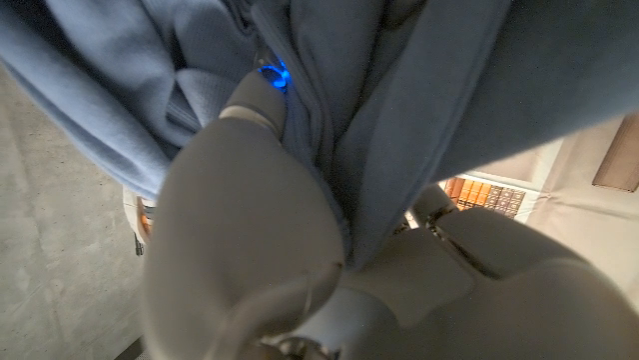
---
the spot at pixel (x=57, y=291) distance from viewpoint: 79.3 centimeters
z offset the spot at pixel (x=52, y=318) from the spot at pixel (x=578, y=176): 39.6 centimeters
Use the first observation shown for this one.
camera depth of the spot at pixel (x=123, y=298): 104.9 centimeters
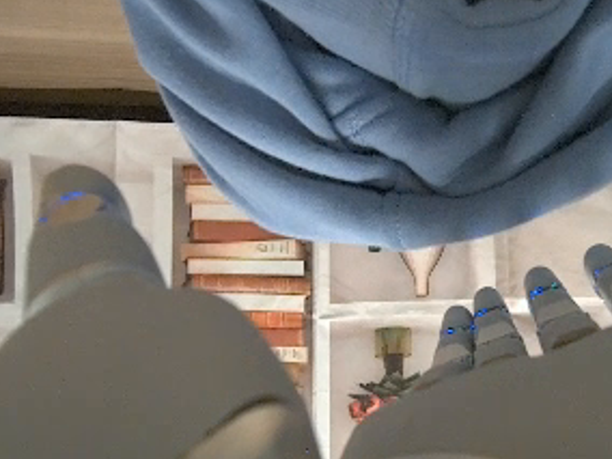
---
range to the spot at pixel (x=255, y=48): 16.5 centimeters
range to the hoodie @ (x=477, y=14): 12.1 centimeters
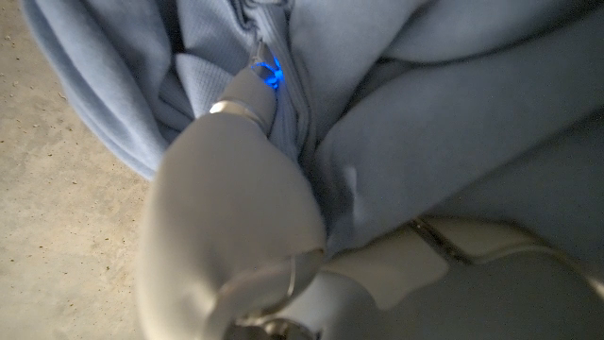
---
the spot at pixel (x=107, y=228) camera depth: 66.2 centimeters
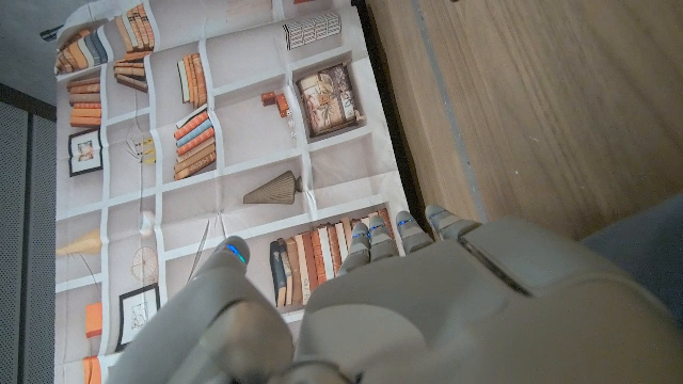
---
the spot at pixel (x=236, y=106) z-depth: 57.5 centimeters
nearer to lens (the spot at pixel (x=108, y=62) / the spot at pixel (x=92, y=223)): The spot at pixel (x=92, y=223)
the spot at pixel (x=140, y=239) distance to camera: 54.6 centimeters
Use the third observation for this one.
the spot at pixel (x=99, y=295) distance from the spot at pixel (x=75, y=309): 6.3 centimeters
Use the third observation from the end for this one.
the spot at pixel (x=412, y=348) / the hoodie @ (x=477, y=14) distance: 43.8 centimeters
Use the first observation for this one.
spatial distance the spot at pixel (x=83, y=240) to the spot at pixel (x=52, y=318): 26.0 centimeters
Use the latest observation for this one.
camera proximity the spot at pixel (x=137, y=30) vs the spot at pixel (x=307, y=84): The spot at pixel (x=307, y=84)
